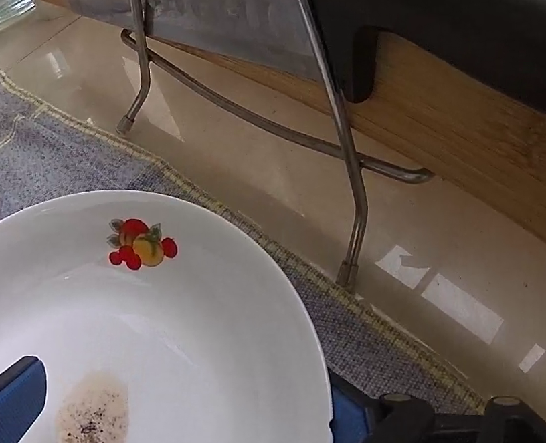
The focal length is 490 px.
farther from lens, the point at 270,272 or the point at 63,63 = point at 63,63
the point at 105,184 distance to camera (mm) = 230
closer one (the point at 124,313, the point at 383,7) = point at 383,7
real distance the point at 443,351 to the point at 63,63 (mm) = 295
the point at 158,295 depth estimate (mm) = 177
the point at 443,351 depth from viewpoint (mm) = 160
